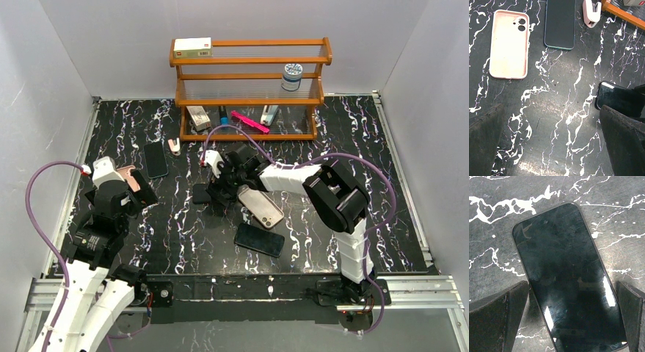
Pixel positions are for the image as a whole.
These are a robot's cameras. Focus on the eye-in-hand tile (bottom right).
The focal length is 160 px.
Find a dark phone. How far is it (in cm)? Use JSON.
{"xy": [569, 282], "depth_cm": 15.3}
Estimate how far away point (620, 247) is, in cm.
15.3
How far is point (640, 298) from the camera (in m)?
0.10
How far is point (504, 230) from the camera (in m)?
0.16
